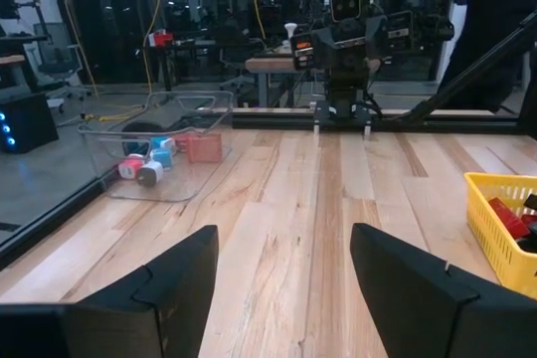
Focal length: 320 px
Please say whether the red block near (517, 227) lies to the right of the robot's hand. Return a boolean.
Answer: True
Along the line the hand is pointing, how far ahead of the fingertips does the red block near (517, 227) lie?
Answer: ~18.4 centimetres.
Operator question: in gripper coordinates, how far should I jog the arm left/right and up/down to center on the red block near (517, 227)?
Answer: 24.3 centimetres to the right and 9.3 centimetres down.
